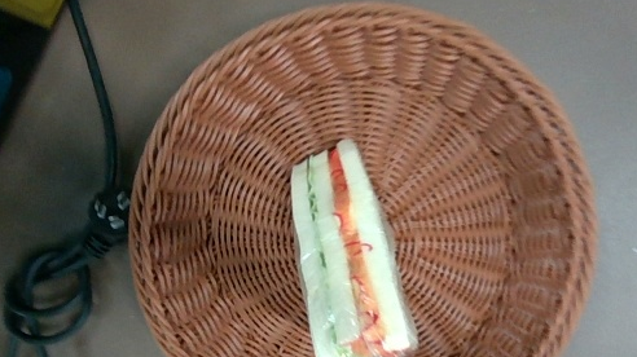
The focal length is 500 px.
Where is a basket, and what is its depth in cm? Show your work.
Pixel: (508, 133)
Edges: (131, 231), (596, 231)
Apparent size = 596 - 131 = 465 px
Actual size ≈ 29.1 cm
Depth = focal length · actual size / apparent size = 500 · 29.1 / 465 = 31.3 cm
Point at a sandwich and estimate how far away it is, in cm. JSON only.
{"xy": [350, 269], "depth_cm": 27.3}
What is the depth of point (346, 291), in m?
0.265
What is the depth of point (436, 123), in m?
0.341
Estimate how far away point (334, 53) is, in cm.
31.9
